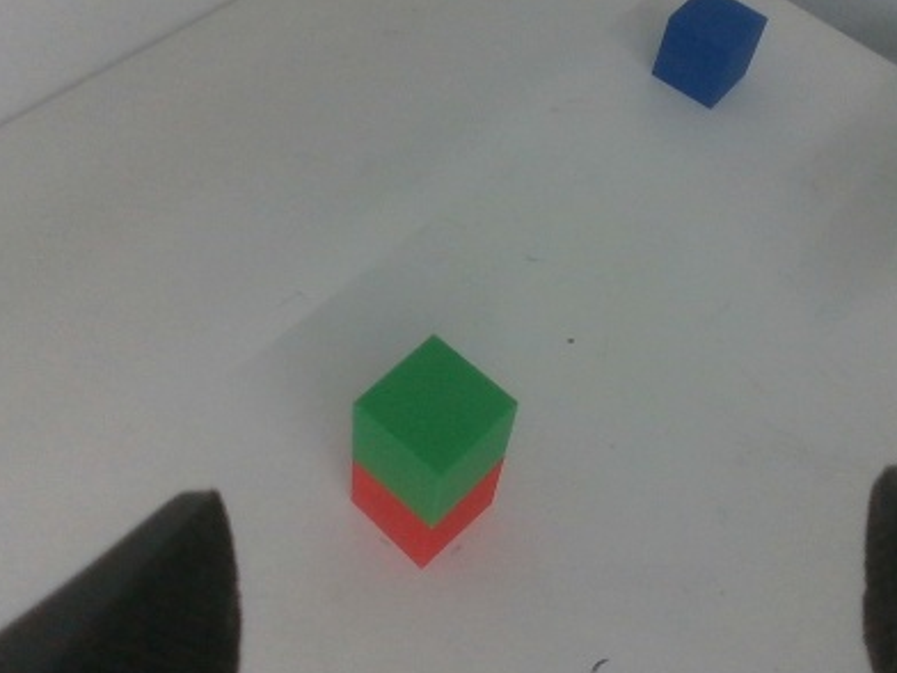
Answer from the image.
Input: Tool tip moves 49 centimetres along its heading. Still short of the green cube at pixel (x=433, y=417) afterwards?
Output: no
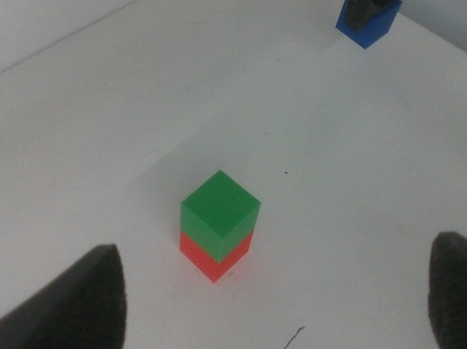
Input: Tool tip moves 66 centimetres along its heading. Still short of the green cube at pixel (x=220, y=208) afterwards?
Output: no
